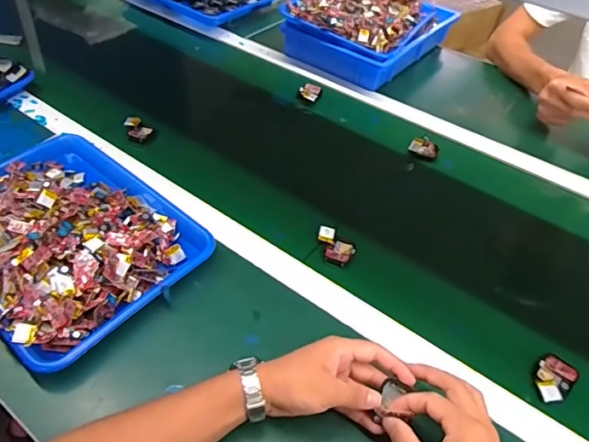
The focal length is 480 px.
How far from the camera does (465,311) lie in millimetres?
589

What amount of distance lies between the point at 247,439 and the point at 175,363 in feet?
0.365

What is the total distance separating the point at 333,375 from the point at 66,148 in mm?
510

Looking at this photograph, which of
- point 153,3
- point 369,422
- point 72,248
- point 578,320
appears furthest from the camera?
point 153,3

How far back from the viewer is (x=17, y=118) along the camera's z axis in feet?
2.505

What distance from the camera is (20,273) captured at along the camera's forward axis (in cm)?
49.5

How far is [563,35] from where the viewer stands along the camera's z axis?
1.057m

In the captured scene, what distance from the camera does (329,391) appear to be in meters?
0.429

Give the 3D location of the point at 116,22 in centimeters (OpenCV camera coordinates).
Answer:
(-50.6, -56.3, 131.9)

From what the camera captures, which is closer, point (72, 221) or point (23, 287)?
point (23, 287)

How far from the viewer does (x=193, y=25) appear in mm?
1029

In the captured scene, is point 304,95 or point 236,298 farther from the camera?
point 304,95

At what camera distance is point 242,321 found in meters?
0.535

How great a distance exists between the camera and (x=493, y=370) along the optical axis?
55.7cm

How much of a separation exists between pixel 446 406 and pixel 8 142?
0.723 metres

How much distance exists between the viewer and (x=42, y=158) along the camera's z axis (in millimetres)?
670

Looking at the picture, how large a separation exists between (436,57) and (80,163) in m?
0.809

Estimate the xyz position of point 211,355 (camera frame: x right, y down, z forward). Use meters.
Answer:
(-0.089, 0.145, 0.507)

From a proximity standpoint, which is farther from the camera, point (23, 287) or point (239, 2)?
point (239, 2)

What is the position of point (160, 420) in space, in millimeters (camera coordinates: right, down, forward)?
(-113, 168, 394)

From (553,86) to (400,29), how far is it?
11.20 inches

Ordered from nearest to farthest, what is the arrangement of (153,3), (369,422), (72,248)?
(369,422)
(72,248)
(153,3)

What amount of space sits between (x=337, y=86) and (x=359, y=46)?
0.089 meters
